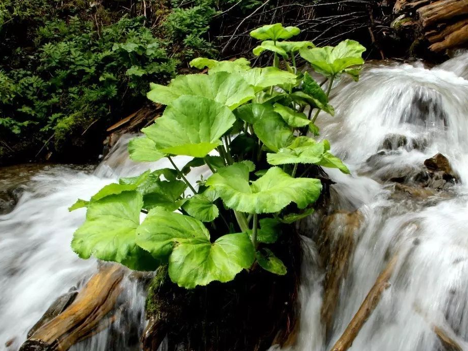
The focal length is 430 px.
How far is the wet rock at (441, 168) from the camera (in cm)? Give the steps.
Edges: (438, 152), (455, 180)
Actual size: about 26.9 cm
Size in pixels = sqrt((455 - 438)^2 + (180 - 152)^2) = 33 px
Distance = focal length * actual size / size in pixels = 430 * 26.9 / 33 = 350.5 cm
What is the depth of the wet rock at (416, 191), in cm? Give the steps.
Edges: (395, 188), (434, 194)
Actual size: about 31.3 cm
Size in pixels = sqrt((434 - 395)^2 + (194 - 188)^2) = 39 px
Distance = focal length * actual size / size in pixels = 430 * 31.3 / 39 = 345.1 cm
